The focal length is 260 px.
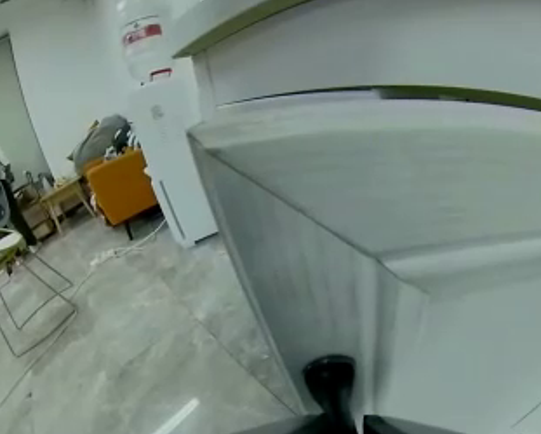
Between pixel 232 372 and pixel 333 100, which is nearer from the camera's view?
pixel 333 100

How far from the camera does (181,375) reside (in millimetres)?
763

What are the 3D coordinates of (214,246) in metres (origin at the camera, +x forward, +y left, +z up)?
(1.474, 0.302, -0.152)

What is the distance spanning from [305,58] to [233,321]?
84.7cm

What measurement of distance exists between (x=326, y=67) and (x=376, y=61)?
0.192 ft

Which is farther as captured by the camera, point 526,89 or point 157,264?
point 157,264

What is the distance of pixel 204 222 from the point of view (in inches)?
61.24

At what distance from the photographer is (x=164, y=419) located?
635 mm

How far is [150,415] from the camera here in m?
0.66

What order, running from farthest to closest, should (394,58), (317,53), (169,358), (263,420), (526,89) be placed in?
(169,358)
(263,420)
(317,53)
(394,58)
(526,89)

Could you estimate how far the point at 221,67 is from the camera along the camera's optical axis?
39.7cm

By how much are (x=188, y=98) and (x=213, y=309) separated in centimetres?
101.9

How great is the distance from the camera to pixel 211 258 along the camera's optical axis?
136.3 cm

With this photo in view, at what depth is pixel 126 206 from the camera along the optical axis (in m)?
1.92

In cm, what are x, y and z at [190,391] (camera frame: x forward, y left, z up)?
(70.0, 27.3, -49.6)

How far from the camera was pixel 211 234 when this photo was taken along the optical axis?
1596 millimetres

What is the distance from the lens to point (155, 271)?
4.673ft

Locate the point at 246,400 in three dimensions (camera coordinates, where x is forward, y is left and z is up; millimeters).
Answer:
(622, 95, -483)

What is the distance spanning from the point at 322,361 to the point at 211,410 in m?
0.73

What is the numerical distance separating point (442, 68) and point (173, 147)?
138.9 centimetres

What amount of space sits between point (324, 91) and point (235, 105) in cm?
17.1

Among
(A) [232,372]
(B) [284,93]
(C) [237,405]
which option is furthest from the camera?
(A) [232,372]

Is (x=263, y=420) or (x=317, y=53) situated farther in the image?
(x=263, y=420)
